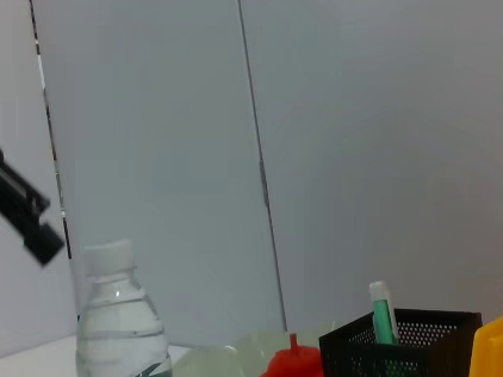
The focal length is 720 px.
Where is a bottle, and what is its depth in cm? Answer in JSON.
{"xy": [124, 360], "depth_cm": 46.5}
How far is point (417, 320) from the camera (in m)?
0.472
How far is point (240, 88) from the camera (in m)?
0.762
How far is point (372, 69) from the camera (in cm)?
64.1
